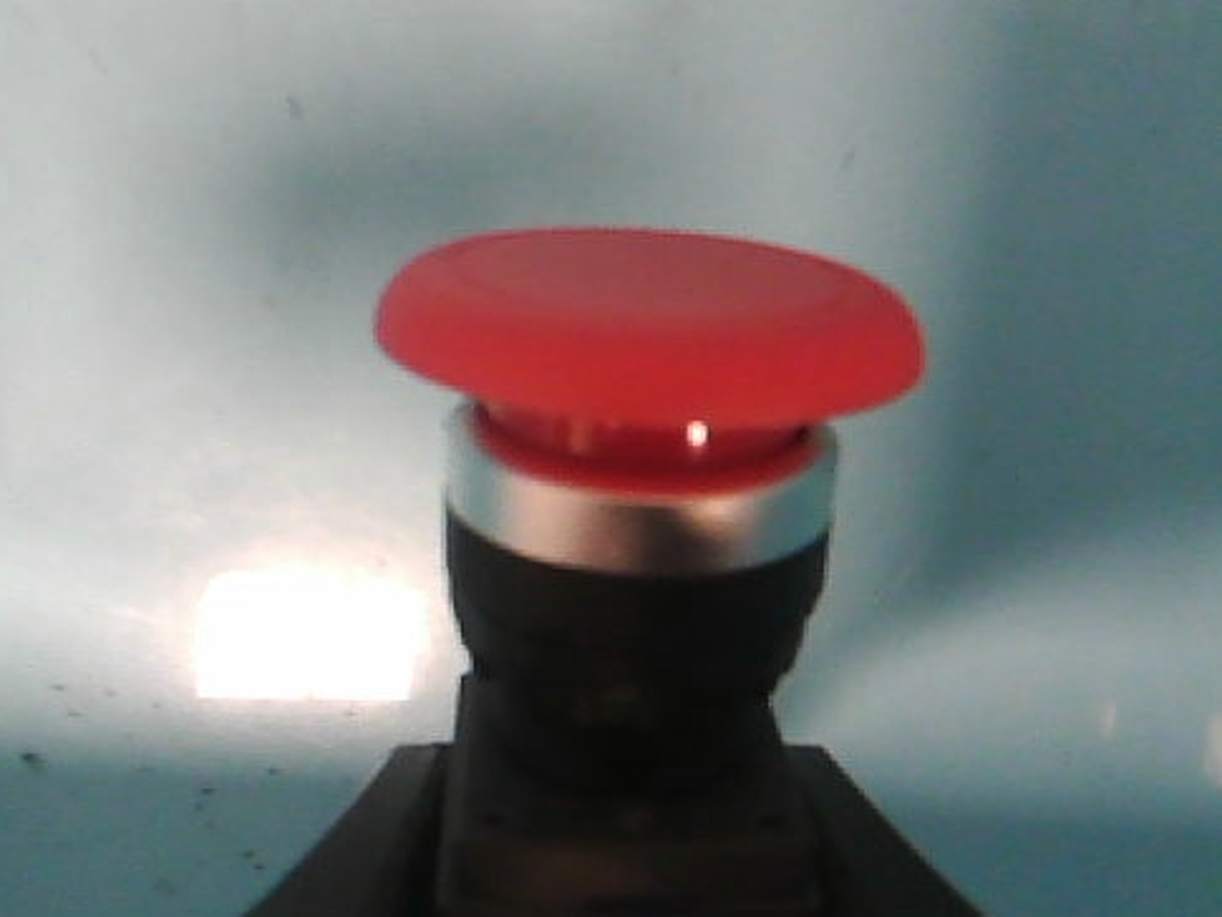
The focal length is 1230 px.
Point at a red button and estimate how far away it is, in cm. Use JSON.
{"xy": [616, 346], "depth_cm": 8.5}
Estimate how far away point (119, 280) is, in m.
0.140
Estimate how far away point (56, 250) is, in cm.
13.9
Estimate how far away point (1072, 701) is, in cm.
15.0
